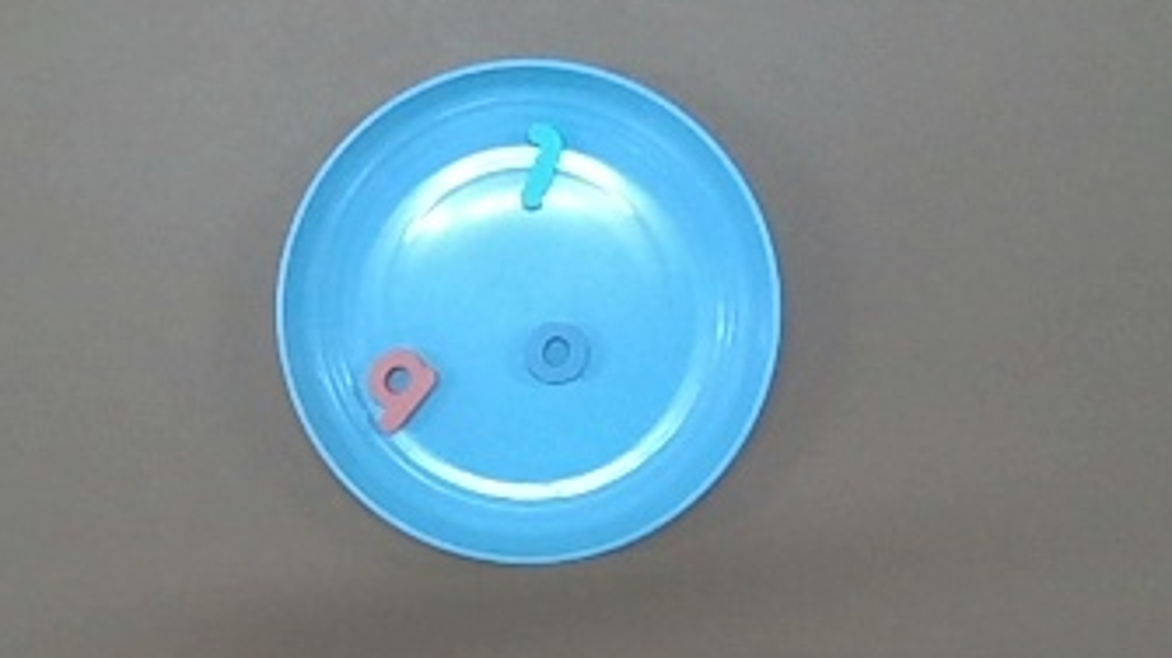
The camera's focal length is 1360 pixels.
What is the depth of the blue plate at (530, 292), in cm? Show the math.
Physical size ≈ 19.7 cm
Edges: (528, 61), (528, 561)
Apparent size = 561 - 61 = 500 px
Distance from the camera = focal length · physical size / apparent size = 1360 · 19.7 / 500 = 53.6 cm
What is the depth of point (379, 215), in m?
0.546
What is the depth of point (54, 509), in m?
0.573
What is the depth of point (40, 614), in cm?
57.9
